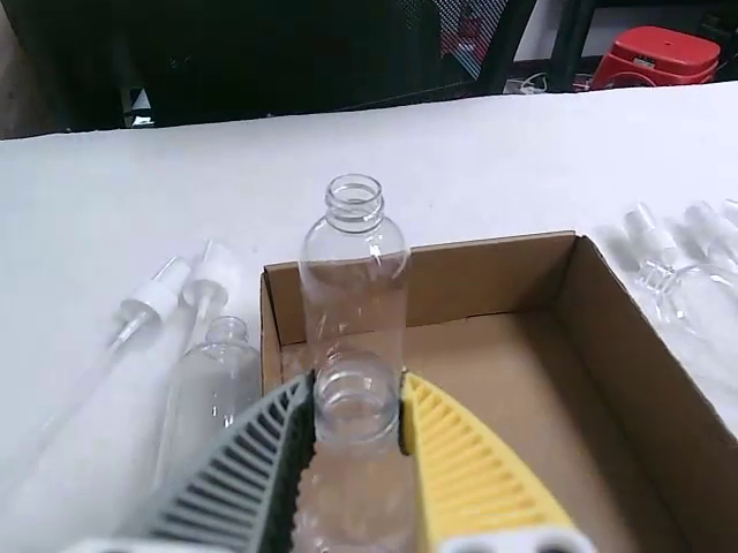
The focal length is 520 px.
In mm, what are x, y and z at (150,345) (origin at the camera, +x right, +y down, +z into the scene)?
(-114, 35, 271)

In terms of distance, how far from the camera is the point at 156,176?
37.5cm

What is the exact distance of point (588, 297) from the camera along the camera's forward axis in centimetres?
26.4

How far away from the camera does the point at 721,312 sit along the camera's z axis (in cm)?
30.5

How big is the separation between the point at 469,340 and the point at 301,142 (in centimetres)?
22.9

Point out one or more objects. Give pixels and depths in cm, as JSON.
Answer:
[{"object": "box", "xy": [486, 272], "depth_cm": 27.2}]

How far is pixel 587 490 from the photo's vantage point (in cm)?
22.4

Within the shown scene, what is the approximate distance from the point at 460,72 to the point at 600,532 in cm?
53.9

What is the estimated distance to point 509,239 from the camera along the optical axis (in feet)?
0.860

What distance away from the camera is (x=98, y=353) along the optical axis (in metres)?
0.266

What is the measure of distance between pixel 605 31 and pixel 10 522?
2266 mm

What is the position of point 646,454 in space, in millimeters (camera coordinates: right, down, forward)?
(124, 79, 234)

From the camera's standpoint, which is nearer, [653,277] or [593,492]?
[593,492]

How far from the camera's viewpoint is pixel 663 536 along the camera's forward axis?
8.24 inches

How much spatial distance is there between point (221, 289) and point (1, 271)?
0.429 ft

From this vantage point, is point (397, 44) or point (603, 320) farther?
point (397, 44)

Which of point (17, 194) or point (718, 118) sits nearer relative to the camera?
point (17, 194)

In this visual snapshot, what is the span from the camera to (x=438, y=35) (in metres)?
0.576
